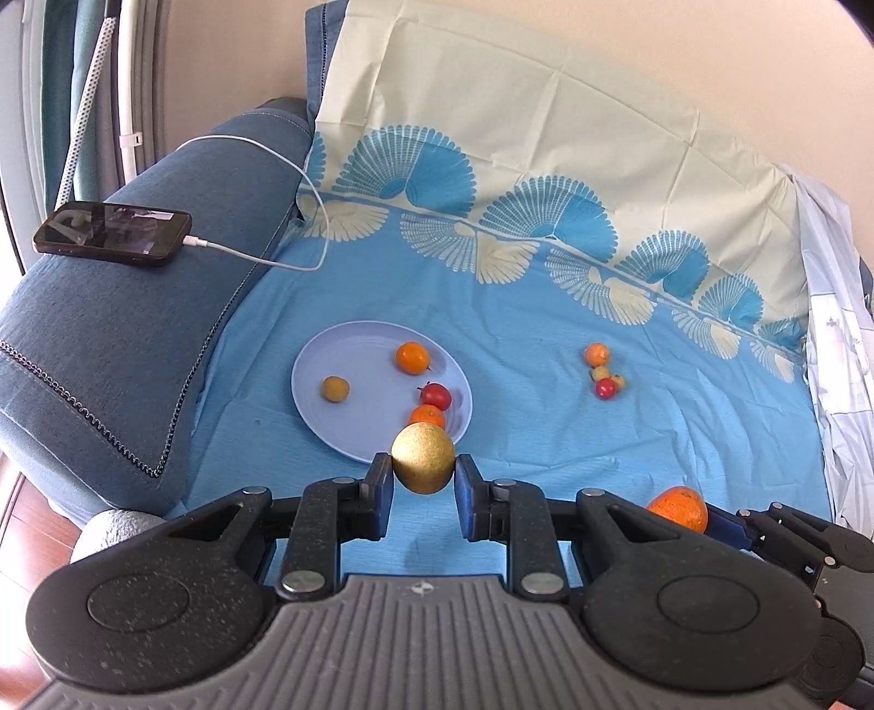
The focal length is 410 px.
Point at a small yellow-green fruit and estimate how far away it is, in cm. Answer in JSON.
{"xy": [335, 388], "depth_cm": 40.2}
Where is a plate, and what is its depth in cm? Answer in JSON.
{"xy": [356, 351], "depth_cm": 46.0}
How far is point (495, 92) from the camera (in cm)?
57.1
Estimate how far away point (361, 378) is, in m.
0.441
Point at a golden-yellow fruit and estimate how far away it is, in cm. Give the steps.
Location: (423, 452)
Endpoints: (418, 422), (429, 494)
Apparent size = √((429 − 418)² + (494 − 422)²) = 73 px
Real size ≈ 2.6 cm
Distance = focal length × real size / apparent size = 410 × 2.6 / 73 = 14.6 cm
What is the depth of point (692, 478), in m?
0.454
